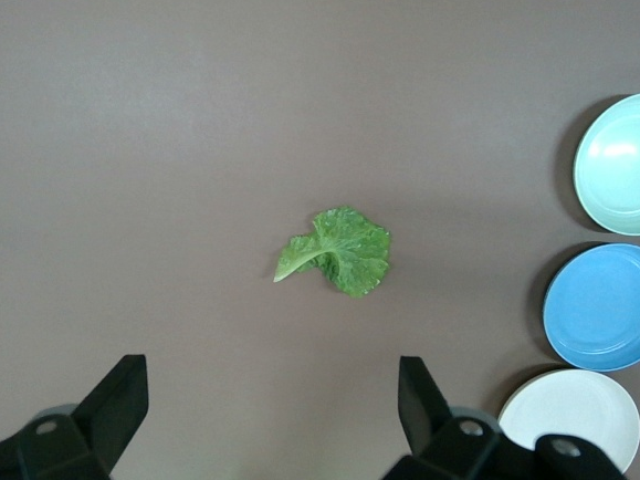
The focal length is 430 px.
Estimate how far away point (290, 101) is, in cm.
58.5
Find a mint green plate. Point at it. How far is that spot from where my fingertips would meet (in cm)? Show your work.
Where the fingertips would meet: at (272, 381), depth ~ 16.4 cm
Mint green plate: at (617, 165), depth ~ 60.6 cm
Ahead = object depth - fingertip depth = 60.6 - 16.4 = 44.2 cm
Right of the fingertips ~ 46.3 cm
Down from the fingertips ~ -13.9 cm
Straight-line distance = sqrt(ahead**2 + right**2 + down**2) = sqrt(44.2**2 + 46.3**2 + (-13.9)**2) = 65.5 cm
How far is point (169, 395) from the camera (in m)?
0.654
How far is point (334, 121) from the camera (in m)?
0.592
